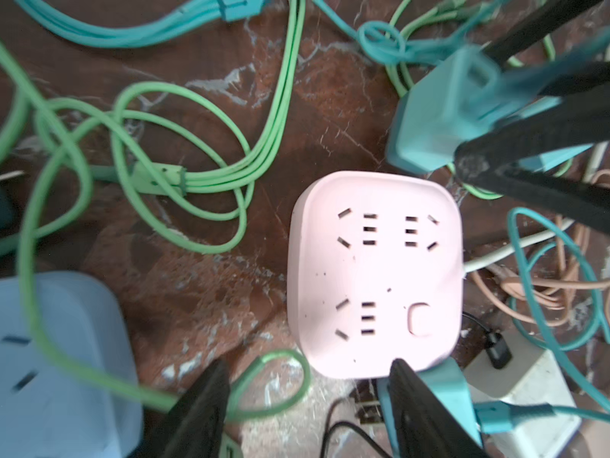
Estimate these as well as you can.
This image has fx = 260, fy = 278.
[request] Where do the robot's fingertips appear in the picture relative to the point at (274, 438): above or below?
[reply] Above
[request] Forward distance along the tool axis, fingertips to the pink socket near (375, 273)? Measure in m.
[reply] Approx. 0.05 meters
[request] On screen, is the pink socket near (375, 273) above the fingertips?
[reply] Yes
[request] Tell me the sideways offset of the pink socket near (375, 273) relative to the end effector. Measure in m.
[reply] Right 0.03 meters
